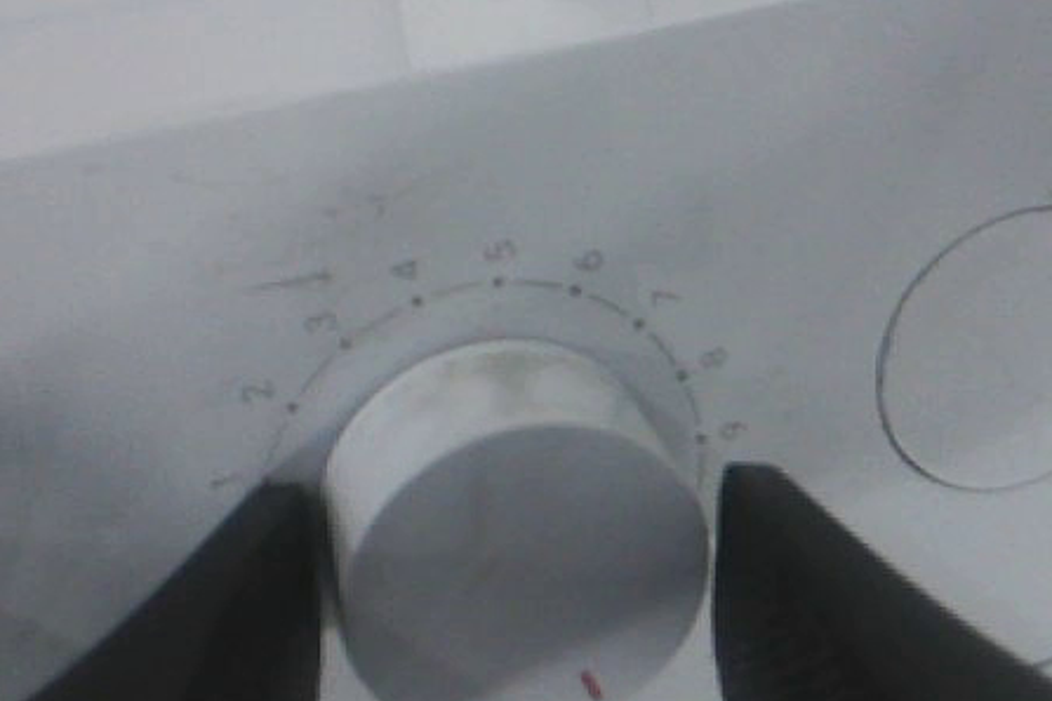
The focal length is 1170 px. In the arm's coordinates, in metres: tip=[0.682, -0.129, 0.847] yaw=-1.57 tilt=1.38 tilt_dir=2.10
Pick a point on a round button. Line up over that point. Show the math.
Round button: at (1017, 346)
Going straight down, the gripper lands at: (491, 562)
Offset right in the picture ≈ -0.011 m, after correcting for the viewing angle (in raw pixels, the point is right of the landing spot)
Offset up in the picture ≈ 0.004 m
Picture right, in the arm's axes = (cos(yaw), sin(yaw)) = (cos(-1.57), sin(-1.57)) = (0.001, -1.000)
Picture up, in the arm's axes = (-sin(yaw), cos(yaw)) = (1.000, 0.001)
Move = offset right × picture right + offset up × picture up = -0.011 × (0.001, -1.000) + 0.004 × (1.000, 0.001) = (0.004, 0.011) m
New position = tip + move = (0.682, -0.129) + (0.004, 0.011) = (0.686, -0.118) m
Length of the move = √(0.004² + 0.011²) = 0.012 m
Lined up already (within 0.02 m)? 0.012 < 0.02, so yes
